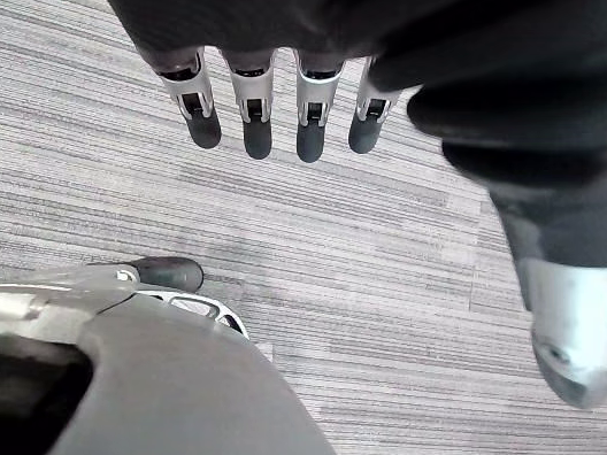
camera depth of the point at (315, 341) ... 612 mm
depth difference (the point at (263, 329) farther than the point at (478, 161)) ... 509 mm
measured depth of the point at (428, 365) ... 666 mm
Euclidean the point at (422, 349)–the point at (263, 329) ... 310 mm
the point at (428, 85) → the point at (315, 341) length ... 586 mm
Distance (the point at (185, 205), the point at (478, 161)) ... 541 mm
farther from lens, the point at (185, 205) or the point at (428, 85) ... the point at (185, 205)
the point at (422, 349) z-depth ... 667 mm
